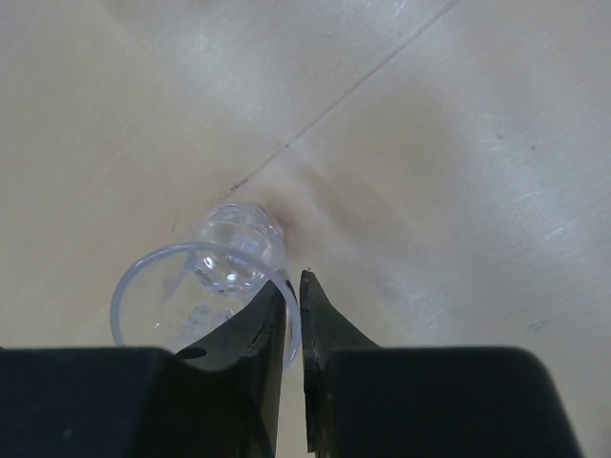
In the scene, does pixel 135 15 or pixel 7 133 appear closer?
pixel 135 15

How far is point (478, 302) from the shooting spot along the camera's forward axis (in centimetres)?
17.9

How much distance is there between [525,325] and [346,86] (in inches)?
5.43

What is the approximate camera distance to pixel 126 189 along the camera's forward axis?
0.685 ft

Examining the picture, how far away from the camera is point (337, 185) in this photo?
0.17 m

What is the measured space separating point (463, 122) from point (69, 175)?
21.1 cm

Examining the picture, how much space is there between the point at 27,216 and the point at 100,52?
123 millimetres

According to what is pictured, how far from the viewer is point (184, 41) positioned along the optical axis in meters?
0.17

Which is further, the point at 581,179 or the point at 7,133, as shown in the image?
the point at 7,133

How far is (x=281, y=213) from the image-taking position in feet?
0.62

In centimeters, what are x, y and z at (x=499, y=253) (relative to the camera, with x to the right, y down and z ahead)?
(8.6, 1.0, 16.7)

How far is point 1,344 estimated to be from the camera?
0.984 feet

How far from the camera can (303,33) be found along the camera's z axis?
0.15 m

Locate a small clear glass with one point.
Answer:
[205, 277]

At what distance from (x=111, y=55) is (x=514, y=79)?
0.18 metres

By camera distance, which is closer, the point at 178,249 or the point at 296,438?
the point at 296,438

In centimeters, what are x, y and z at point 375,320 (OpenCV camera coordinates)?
(3.6, 4.6, 19.8)

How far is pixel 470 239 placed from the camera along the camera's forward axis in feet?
0.55
